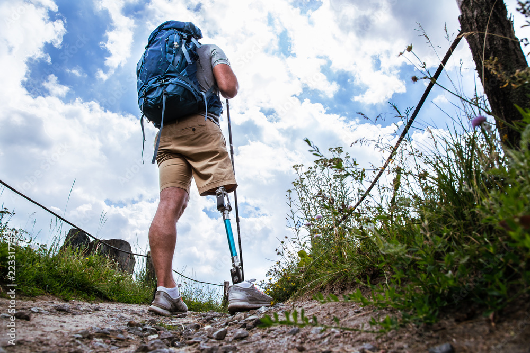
### How much greater is the camera distance to the man hiking at x=209, y=174 than to the surface at x=445, y=301? Use meters. Answer in a sentence.
Seen from the camera, the man hiking at x=209, y=174 lies further off than the surface at x=445, y=301 by about 0.92 metres.

### Which is at less depth: the surface at x=193, y=144 or the surface at x=455, y=293? Answer in a sentence.
From the camera's viewpoint, the closer of the surface at x=193, y=144 and the surface at x=455, y=293 is the surface at x=455, y=293.

### how far away is the white sneaker at x=246, y=297 from the camera in this shot
Use meters. Answer in a sentence.
Measured from the camera, the white sneaker at x=246, y=297 is 1.80 metres away.

### Which lies at a shorter distance from the camera: the blue backpack or the surface at x=343, y=284? Answer in a sentence.
From the camera's viewpoint, the closer of the blue backpack and the surface at x=343, y=284 is the surface at x=343, y=284.

### How distant is the man hiking at x=209, y=174 from the white sneaker at x=246, y=297? Use meters. Answer in a sentence.
The actual distance between the white sneaker at x=246, y=297 and the man hiking at x=209, y=174 is close to 0.67 metres.

